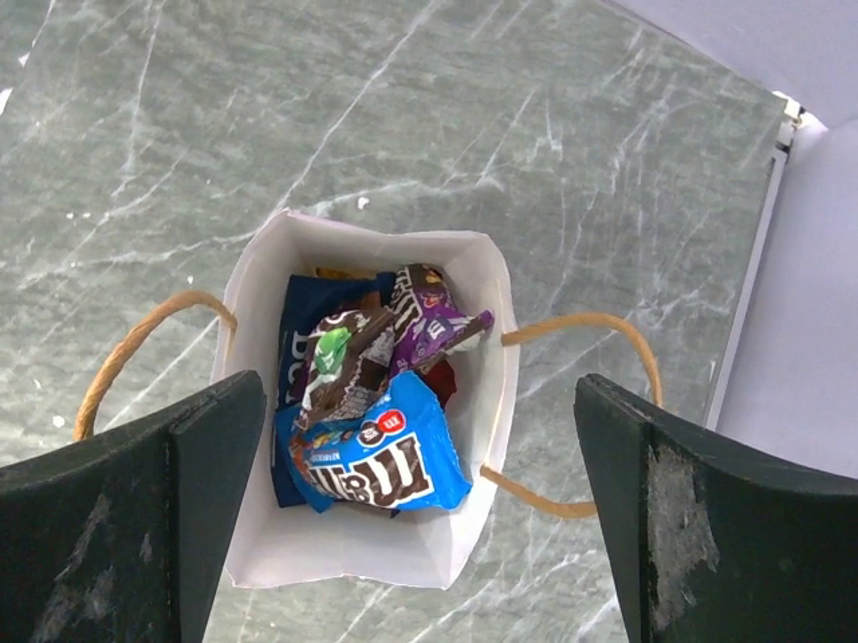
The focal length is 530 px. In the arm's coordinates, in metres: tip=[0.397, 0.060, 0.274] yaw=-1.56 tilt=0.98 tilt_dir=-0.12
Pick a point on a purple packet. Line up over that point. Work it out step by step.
Purple packet: at (433, 328)
Going straight down, the gripper lands at: (397, 372)
Error right in the picture ≈ 0.017 m
Error up in the picture ≈ 0.019 m
Picture right, in the arm's axes = (cos(yaw), sin(yaw)) = (cos(-1.56), sin(-1.56)) = (0.011, -1.000)
Picture up, in the arm's axes = (-sin(yaw), cos(yaw)) = (1.000, 0.011)
Move = error right × picture right + error up × picture up = 0.017 × (0.011, -1.000) + 0.019 × (1.000, 0.011) = (0.019, -0.017) m
Target = tip + move = (0.397, 0.060) + (0.019, -0.017) = (0.416, 0.043) m
Length of the move = √(0.019² + (-0.017)²) = 0.025 m
Lined up already (within 0.02 m)? 0.025 ≥ 0.02, so no
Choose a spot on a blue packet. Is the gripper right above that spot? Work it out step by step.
Blue packet: at (392, 458)
Going straight down, the gripper lands at: (397, 372)
Error right in the picture ≈ -0.001 m
Error up in the picture ≈ -0.039 m
Picture right, in the arm's axes = (cos(yaw), sin(yaw)) = (cos(-1.56), sin(-1.56)) = (0.011, -1.000)
Picture up, in the arm's axes = (-sin(yaw), cos(yaw)) = (1.000, 0.011)
Move = error right × picture right + error up × picture up = -0.001 × (0.011, -1.000) + (-0.039) × (1.000, 0.011) = (-0.039, 0.001) m
Target = tip + move = (0.397, 0.060) + (-0.039, 0.001) = (0.358, 0.061) m
Length of the move = √((-0.039)² + 0.001²) = 0.039 m
Lined up (within 0.02 m)? 0.039 ≥ 0.02, so no
